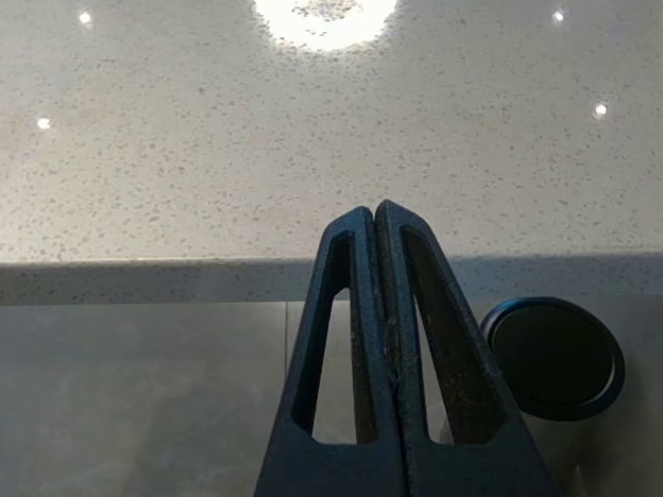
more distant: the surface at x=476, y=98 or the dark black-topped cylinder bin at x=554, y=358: dark black-topped cylinder bin at x=554, y=358
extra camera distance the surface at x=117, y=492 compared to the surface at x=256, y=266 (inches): 28
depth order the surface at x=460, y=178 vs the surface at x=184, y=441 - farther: surface at x=184, y=441
